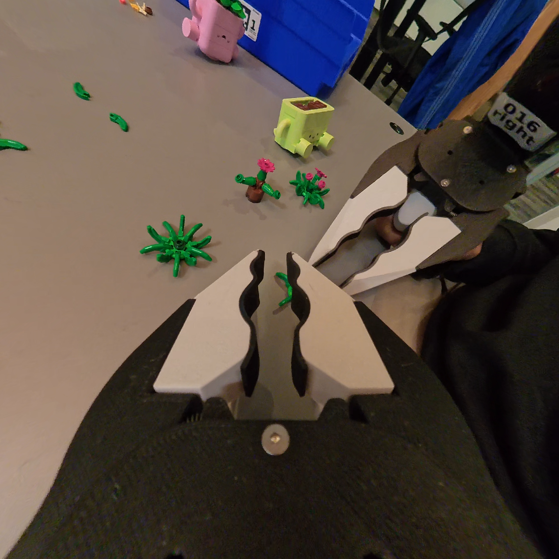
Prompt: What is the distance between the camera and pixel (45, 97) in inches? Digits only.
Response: 7.2

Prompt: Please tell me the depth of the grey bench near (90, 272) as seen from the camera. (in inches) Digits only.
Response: 5.6

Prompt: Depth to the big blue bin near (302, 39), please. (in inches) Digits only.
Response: 12.6

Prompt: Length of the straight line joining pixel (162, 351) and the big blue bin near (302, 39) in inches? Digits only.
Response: 17.0

